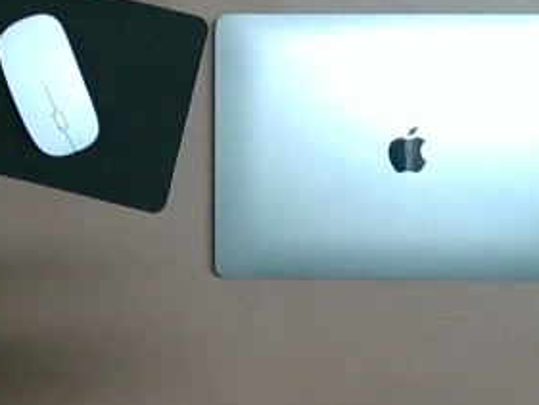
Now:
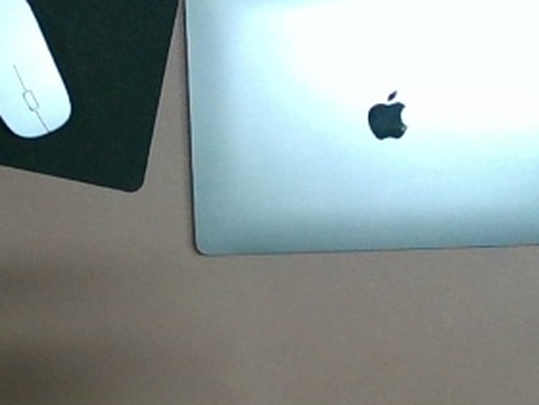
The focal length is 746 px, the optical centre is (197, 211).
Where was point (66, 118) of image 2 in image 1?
[93, 138]
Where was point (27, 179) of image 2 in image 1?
[52, 196]
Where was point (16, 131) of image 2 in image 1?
[44, 149]
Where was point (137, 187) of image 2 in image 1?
[159, 208]
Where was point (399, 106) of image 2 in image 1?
[419, 141]
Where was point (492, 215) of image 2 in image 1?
[504, 250]
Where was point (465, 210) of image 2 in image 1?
[478, 244]
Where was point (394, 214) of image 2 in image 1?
[409, 244]
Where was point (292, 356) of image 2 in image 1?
[304, 378]
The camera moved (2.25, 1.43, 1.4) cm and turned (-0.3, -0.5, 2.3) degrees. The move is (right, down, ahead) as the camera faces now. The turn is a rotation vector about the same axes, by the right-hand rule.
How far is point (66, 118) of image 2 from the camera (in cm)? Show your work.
In image 1: (93, 138)
Lens distortion: small
With the camera's turn undone = (93, 138) rotated by (0.3, 0.5, -2.3) degrees = (97, 138)
Parallax in x = 97 - 66 = 31 px
Pixels from centre = 97 - 197 = -100 px
Depth = (focal length * move right - pixels from centre * move ahead) / parallax = (746 * 2.25 - (-100) * 1.4) / 31 = (1678.5 - (-140)) / 31 = 1818.5 / 31 = 58.7 cm
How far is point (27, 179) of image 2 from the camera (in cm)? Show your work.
In image 1: (52, 196)
Lens distortion: small
With the camera's turn undone = (52, 196) rotated by (0.3, 0.5, -2.3) degrees = (58, 198)
Parallax in x = 58 - 27 = 31 px
Pixels from centre = 58 - 197 = -139 px
Depth = (focal length * move right - pixels from centre * move ahead) / parallax = (746 * 2.25 - (-139) * 1.4) / 31 = (1678.5 - (-194.6)) / 31 = 1873.1 / 31 = 60.4 cm
